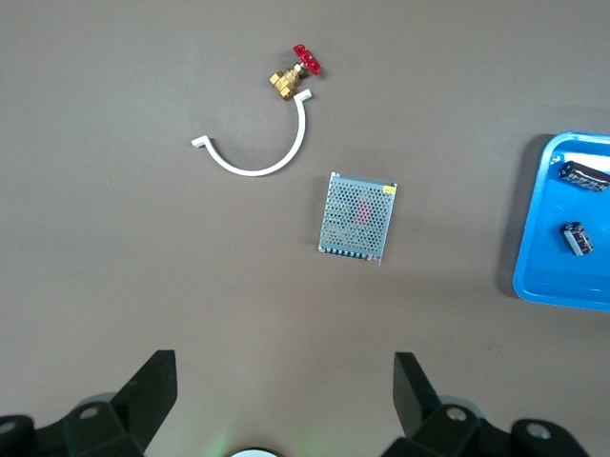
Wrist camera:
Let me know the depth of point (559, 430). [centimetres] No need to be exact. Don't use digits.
ten centimetres
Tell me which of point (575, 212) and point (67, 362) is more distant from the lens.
point (67, 362)
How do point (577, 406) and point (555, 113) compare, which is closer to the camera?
point (555, 113)
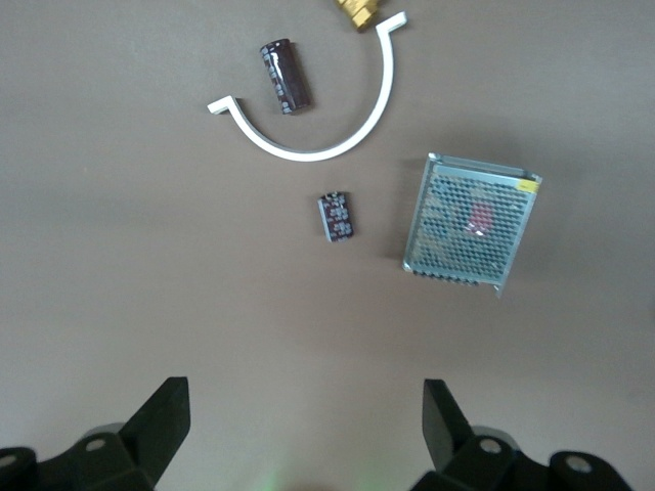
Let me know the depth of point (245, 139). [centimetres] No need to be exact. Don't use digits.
forty-one centimetres
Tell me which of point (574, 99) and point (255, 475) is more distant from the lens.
point (255, 475)
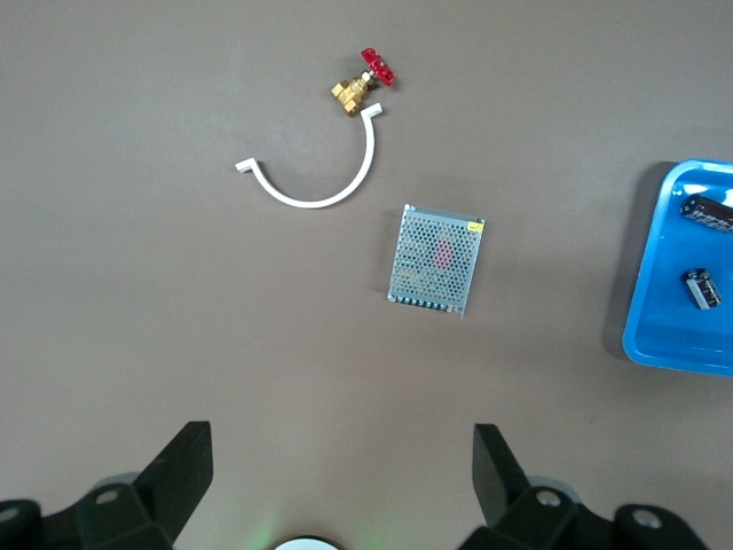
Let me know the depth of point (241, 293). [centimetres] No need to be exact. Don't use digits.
sixty-two centimetres
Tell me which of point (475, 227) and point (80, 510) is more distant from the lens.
point (475, 227)
